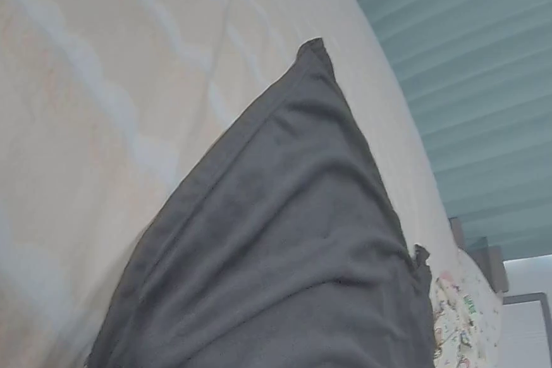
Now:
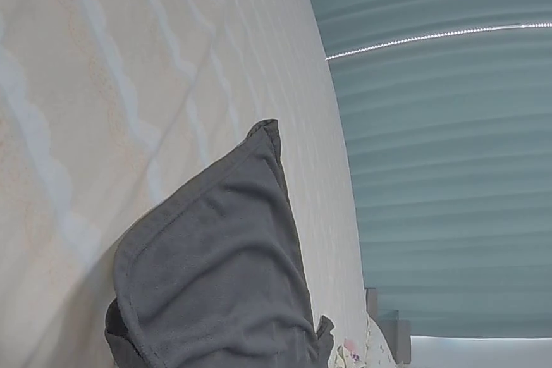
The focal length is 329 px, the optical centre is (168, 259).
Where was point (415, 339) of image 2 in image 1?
[508, 264]
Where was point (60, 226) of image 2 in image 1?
[132, 148]
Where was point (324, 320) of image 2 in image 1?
[418, 249]
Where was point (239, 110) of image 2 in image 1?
[281, 33]
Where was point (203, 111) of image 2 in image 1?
[246, 34]
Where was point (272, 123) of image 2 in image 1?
[318, 42]
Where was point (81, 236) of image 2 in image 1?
[158, 158]
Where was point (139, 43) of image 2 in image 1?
out of view
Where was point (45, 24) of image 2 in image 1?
out of view
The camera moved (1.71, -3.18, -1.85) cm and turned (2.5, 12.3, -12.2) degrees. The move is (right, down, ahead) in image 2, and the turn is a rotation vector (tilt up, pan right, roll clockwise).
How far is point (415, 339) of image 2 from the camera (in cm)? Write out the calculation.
In image 1: (508, 264)
Lens distortion: too large to triangulate
Depth ≈ 176.5 cm
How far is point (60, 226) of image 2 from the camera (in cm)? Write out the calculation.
In image 1: (132, 148)
Lens distortion: small
With the camera's turn undone = (132, 148) rotated by (-2.5, -12.3, 12.2) degrees = (83, 147)
Shift in y = 147 − 226 = -79 px
Pixels from centre = 147 − 259 = -112 px
Depth = (focal length × move down − pixels from centre × move ahead) / shift = (329 × (-3.18) − (-112) × (-1.85)) / (-79) = (-1046.22 − 207.2) / (-79) = -1253.42 / (-79) = 15.9 cm
